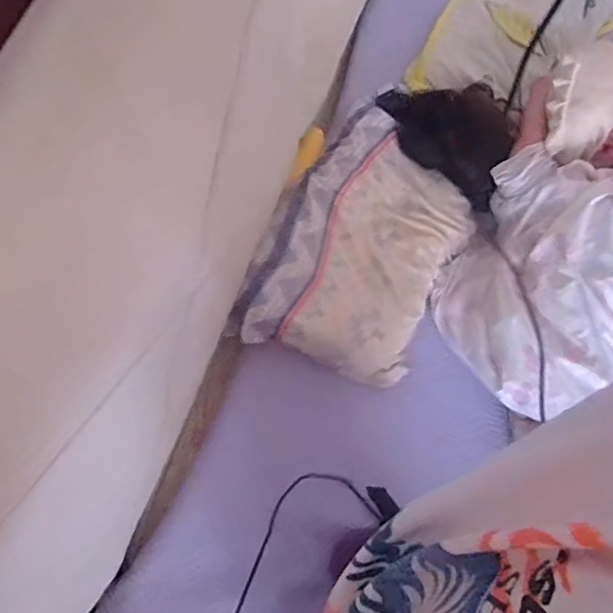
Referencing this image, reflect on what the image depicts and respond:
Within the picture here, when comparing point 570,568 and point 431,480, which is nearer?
point 570,568

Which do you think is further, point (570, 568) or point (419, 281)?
point (419, 281)

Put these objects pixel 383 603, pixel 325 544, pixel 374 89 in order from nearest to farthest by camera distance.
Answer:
pixel 383 603, pixel 325 544, pixel 374 89

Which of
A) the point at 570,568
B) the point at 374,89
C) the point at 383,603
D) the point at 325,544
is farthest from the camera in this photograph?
the point at 374,89

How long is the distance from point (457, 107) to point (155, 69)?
74.0 centimetres

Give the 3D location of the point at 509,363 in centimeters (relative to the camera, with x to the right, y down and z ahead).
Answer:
(35.2, 9.9, 95.8)

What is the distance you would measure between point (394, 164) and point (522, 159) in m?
0.236

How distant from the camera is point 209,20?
0.539 meters

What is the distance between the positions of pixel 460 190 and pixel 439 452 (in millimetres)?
520

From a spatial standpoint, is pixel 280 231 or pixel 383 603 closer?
pixel 383 603

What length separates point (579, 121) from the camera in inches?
38.88

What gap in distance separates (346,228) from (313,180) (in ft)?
0.371

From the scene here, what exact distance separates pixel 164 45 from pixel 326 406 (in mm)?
732

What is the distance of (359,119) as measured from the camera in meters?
1.122

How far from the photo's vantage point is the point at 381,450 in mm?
1058

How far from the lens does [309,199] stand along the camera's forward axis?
41.34 inches

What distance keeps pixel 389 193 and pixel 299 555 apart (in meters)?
0.703

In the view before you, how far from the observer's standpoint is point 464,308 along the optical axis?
1.065m

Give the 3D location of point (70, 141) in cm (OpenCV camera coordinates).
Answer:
(-18.7, -13.1, 43.7)

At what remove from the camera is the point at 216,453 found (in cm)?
104.3

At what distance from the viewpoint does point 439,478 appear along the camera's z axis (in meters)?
1.044

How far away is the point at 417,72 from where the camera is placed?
1265mm

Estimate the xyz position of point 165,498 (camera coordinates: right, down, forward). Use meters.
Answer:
(-0.256, 0.350, 1.005)
